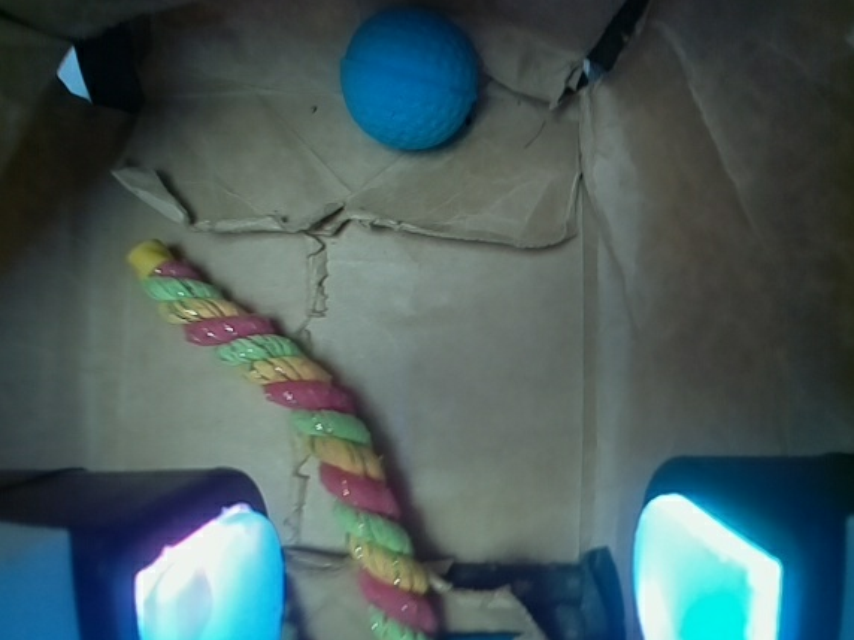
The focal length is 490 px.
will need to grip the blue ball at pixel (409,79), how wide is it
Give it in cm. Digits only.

4.0

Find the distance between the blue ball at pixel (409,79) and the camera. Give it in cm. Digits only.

13.6

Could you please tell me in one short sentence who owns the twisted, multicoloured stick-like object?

I'm sorry, but the photo can't show who owns it.

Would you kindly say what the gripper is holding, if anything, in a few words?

Nothing, it appears empty.

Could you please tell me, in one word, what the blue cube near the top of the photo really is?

Ball

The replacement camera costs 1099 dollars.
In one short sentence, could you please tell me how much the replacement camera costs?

The replacement camera costs 1099 dollars.

